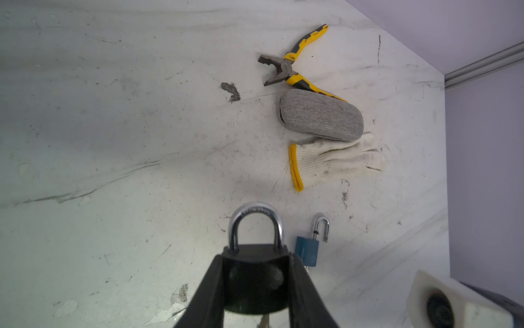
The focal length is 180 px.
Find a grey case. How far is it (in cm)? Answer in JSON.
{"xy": [315, 114], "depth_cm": 27.2}
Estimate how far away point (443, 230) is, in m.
0.441
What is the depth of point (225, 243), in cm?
23.6
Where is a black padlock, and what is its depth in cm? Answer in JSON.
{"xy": [255, 267], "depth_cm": 8.1}
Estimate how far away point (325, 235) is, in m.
0.299
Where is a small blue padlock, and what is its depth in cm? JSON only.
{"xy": [306, 248], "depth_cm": 26.7}
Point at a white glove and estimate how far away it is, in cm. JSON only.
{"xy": [324, 161], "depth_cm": 29.5}
